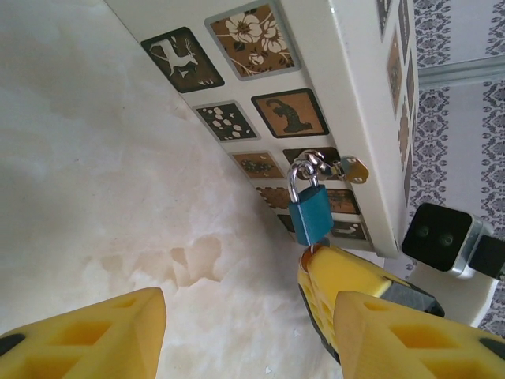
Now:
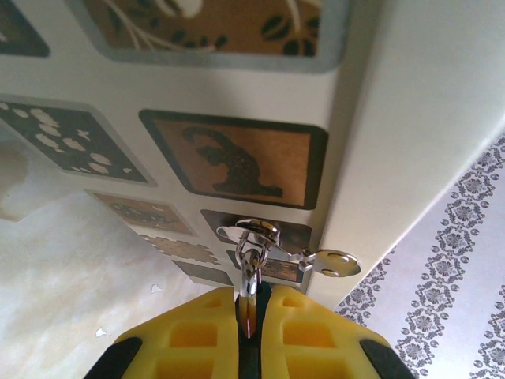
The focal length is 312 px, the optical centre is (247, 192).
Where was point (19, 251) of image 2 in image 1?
[222, 302]
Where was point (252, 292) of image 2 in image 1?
moved
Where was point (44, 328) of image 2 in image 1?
[238, 361]
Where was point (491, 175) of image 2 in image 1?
out of view
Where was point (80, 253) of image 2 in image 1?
[249, 302]
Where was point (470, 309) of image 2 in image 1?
out of view
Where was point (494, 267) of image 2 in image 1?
out of view
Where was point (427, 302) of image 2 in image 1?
out of view
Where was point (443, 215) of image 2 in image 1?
out of view
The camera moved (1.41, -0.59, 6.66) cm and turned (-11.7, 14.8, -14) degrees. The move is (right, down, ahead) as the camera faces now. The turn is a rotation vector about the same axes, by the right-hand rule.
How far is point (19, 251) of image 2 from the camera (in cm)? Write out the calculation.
Match in image 1: (222, 302)
Lens distortion: small
Corrected for the turn = (222, 302) rotated by (11.7, -14.8, 14) degrees = (122, 220)
Shift in x = 122 − 19 = 103 px
Pixels from centre = 122 − 247 = -125 px
Depth = (focal length × move right − pixels from centre × move ahead) / shift = (312 × 1.41 − (-125) × 6.66) / 103 = (439.92 − (-832.5)) / 103 = 1272.42 / 103 = 12.4 cm
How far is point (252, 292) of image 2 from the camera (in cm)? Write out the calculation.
Match in image 1: it moved, so can't triangulate
Depth by eye ≈ 7.3 cm
